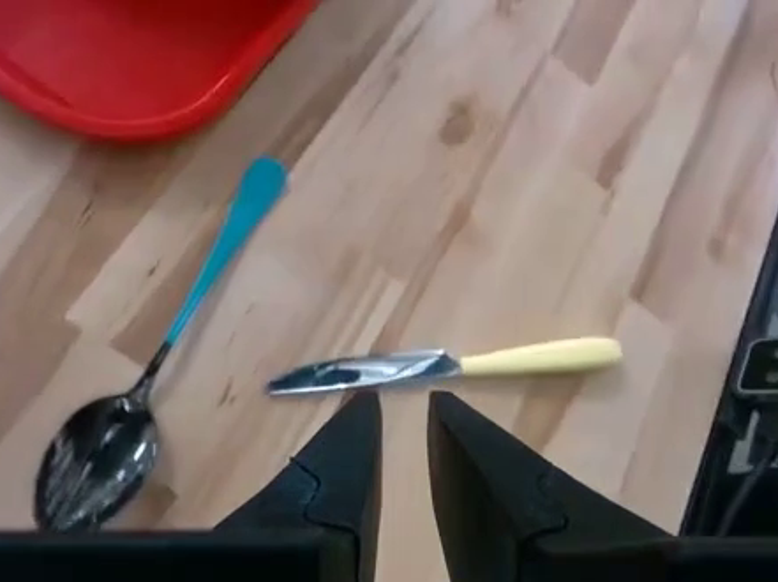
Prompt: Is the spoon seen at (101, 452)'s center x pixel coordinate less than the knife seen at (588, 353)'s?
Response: Yes.

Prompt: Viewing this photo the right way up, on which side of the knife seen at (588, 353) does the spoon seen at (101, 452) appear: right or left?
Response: Left.

